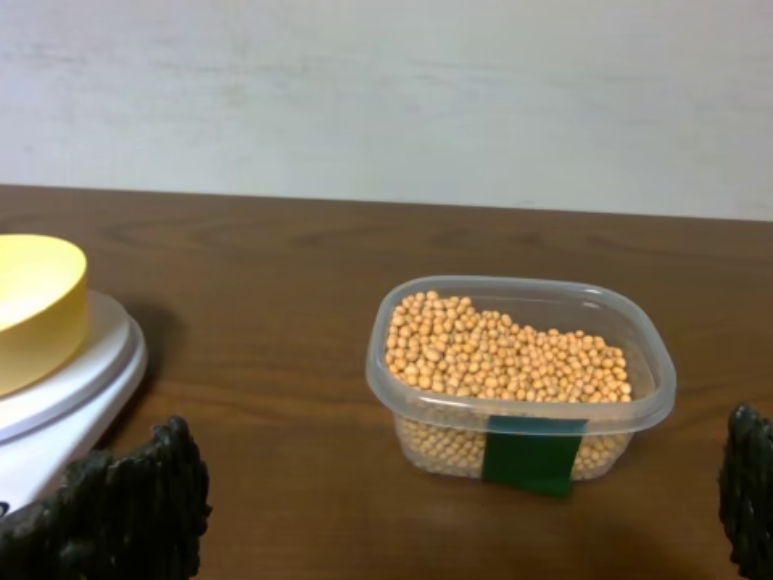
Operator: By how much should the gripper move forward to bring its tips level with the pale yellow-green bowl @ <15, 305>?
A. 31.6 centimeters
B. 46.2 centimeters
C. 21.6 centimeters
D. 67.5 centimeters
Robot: C.
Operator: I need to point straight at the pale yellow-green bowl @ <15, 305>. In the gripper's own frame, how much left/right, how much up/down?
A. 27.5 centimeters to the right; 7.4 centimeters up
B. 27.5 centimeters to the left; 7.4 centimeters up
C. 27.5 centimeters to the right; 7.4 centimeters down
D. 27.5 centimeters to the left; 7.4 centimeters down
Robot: D.
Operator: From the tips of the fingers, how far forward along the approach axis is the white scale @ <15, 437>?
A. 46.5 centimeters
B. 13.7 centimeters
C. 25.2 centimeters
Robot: B.
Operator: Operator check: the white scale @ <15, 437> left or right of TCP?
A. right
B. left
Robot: B.
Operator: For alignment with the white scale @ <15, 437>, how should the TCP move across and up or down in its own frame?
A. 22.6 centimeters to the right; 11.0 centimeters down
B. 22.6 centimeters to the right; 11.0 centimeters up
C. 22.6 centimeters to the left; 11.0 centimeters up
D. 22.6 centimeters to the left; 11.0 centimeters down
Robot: D.
